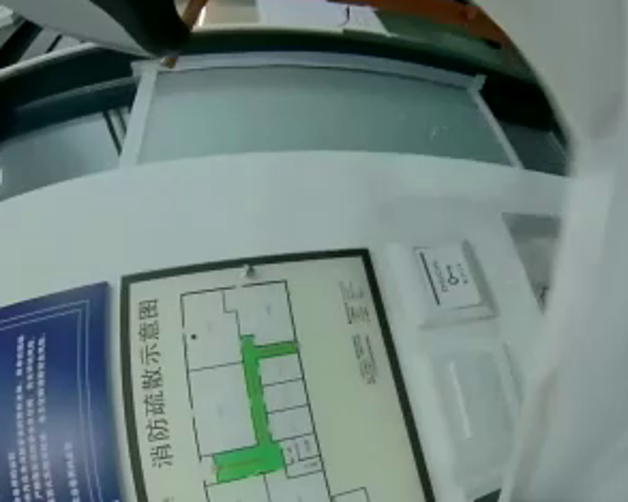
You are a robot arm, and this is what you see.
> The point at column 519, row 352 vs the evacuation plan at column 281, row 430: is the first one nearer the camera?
No.
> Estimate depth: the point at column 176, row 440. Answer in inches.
8.0 in.
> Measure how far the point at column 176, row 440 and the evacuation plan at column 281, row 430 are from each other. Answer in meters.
0.076 m.
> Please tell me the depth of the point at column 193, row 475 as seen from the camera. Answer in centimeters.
19.0 cm.
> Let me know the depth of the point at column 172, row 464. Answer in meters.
0.193 m.
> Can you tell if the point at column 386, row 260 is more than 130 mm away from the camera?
Yes.
